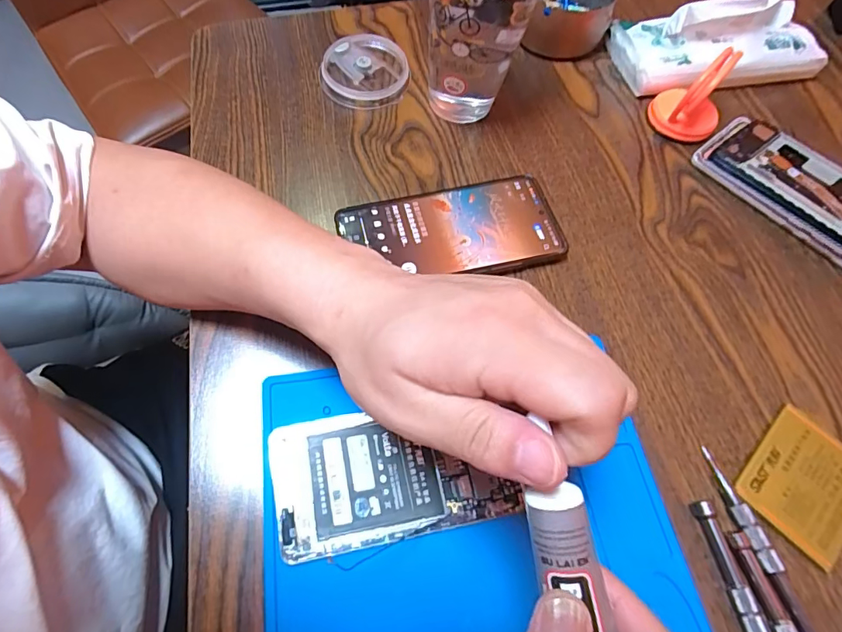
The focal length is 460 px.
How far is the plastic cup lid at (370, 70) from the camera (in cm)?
43.7
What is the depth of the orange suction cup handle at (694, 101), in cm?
38.5
